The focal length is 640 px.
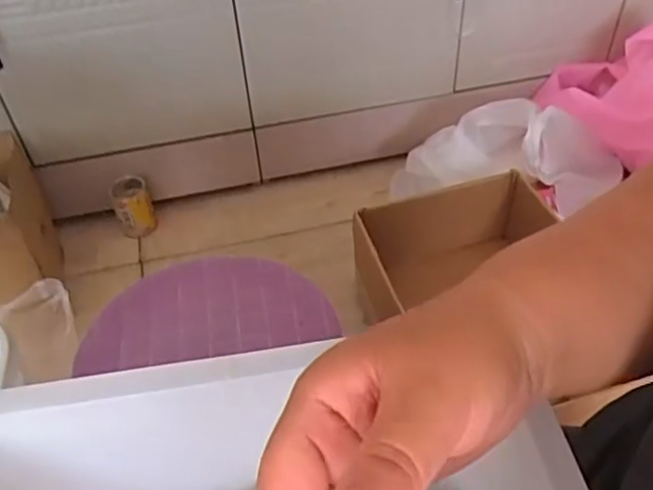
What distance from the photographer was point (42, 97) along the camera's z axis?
101.6 centimetres

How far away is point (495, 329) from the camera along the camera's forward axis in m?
0.226

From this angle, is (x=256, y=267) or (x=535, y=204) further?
(x=535, y=204)

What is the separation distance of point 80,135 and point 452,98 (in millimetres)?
672

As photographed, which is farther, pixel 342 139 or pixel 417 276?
pixel 342 139

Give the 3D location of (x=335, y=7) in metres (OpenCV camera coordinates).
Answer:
(0.015, -0.384, 1.039)

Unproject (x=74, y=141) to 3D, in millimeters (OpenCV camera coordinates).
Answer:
(-418, -172, 1072)

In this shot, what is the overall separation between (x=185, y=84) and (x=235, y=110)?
0.100 metres

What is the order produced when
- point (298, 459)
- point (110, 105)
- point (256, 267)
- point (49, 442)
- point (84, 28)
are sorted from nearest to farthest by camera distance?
point (298, 459), point (49, 442), point (256, 267), point (84, 28), point (110, 105)

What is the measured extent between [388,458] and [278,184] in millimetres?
1079

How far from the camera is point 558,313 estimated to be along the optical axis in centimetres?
24.5

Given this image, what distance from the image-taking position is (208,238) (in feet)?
3.924

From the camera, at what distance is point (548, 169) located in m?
1.111

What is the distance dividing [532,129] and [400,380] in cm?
85.0

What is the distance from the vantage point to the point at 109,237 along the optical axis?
116.9cm

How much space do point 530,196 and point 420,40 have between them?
328mm

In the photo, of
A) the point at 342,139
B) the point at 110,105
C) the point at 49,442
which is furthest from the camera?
the point at 342,139

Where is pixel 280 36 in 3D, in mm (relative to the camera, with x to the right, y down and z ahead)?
(-75, -341, 1051)

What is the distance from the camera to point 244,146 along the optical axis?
1171 mm

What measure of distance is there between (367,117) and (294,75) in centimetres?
17.1

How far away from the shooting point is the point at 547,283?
0.804 feet

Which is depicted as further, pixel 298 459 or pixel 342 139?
pixel 342 139

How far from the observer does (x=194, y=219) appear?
1203 mm
